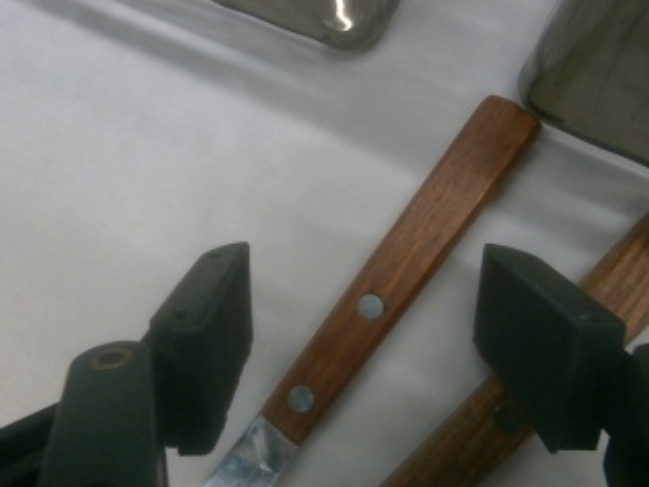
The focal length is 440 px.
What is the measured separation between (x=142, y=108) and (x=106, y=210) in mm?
33

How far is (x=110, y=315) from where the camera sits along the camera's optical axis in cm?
12.5

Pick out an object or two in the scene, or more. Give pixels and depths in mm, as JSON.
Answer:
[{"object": "fork handle", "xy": [643, 252], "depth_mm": 101}, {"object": "riveted knife handle", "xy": [402, 274], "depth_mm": 105}]

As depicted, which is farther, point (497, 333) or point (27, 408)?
point (27, 408)

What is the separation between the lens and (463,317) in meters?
0.112

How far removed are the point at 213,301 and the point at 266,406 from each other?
45mm

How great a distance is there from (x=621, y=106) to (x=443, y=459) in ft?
0.286

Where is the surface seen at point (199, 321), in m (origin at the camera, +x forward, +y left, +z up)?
(0.068, 0.019, -0.012)

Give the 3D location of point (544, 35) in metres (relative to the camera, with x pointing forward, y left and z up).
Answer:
(0.100, -0.050, 0.047)

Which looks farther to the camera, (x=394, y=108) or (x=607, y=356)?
(x=394, y=108)

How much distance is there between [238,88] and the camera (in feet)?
0.428

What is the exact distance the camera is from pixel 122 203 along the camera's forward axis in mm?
130

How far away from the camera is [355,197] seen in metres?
0.120

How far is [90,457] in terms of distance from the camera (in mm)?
47

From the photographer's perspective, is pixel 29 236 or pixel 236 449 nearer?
pixel 236 449

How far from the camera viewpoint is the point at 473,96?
12.0 cm

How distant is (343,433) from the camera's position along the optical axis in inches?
4.39
